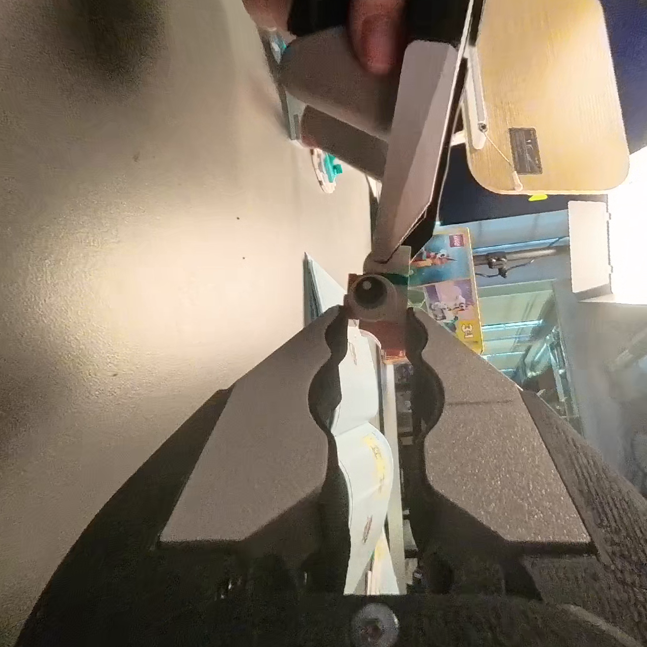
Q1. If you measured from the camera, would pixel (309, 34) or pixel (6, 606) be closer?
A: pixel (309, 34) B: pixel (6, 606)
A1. B

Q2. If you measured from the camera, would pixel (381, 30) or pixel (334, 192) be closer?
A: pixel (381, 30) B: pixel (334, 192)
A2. A

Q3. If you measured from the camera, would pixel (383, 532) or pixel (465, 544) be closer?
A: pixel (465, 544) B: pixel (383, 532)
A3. A

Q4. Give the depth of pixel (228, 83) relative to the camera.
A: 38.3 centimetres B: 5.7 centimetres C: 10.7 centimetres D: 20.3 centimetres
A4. D

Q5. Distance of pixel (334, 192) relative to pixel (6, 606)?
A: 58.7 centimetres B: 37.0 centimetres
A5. B

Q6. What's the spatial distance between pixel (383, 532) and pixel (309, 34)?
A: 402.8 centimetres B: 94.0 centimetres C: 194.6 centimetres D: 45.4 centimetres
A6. D

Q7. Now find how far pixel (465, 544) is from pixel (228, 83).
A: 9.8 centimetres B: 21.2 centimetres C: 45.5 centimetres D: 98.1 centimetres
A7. B

